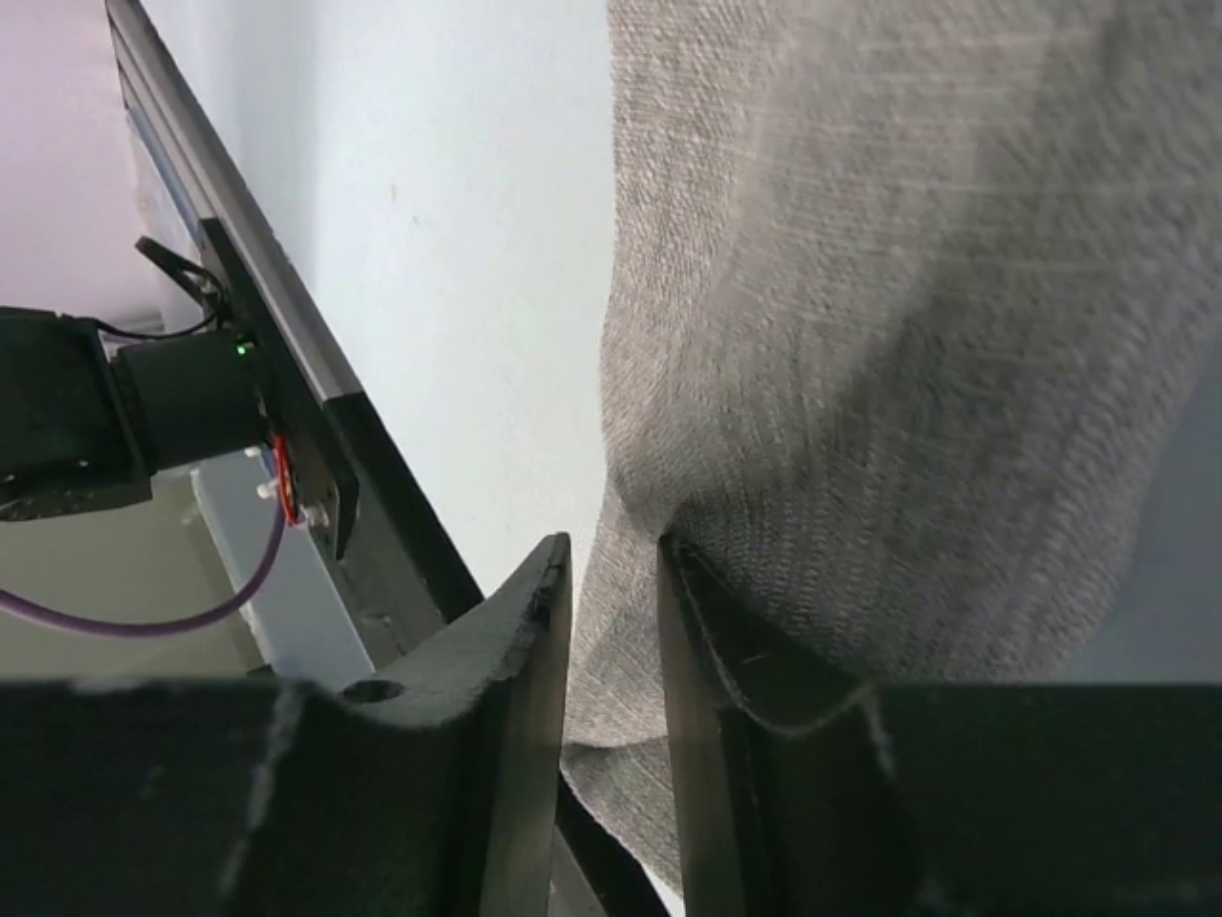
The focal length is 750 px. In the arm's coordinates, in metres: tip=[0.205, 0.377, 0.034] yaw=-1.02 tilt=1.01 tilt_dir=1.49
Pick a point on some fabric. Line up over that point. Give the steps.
Fabric: at (913, 316)
Spot straight below the gripper: (637, 526)
Offset right in the image ≈ 0.054 m
Offset up in the image ≈ 0.050 m
Image right, in the arm's axes = (cos(yaw), sin(yaw)) = (cos(-1.02), sin(-1.02)) = (0.523, -0.852)
Image up, in the arm's axes = (-sin(yaw), cos(yaw)) = (0.852, 0.523)
Move = offset right × image right + offset up × image up = 0.054 × (0.523, -0.852) + 0.050 × (0.852, 0.523) = (0.071, -0.020) m
Target = tip + move = (0.205, 0.377) + (0.071, -0.020) = (0.276, 0.357) m
Distance to move = √(0.071² + (-0.020)²) = 0.074 m
Lined up to begin with (within 0.02 m)? 0.074 ≥ 0.02, so no
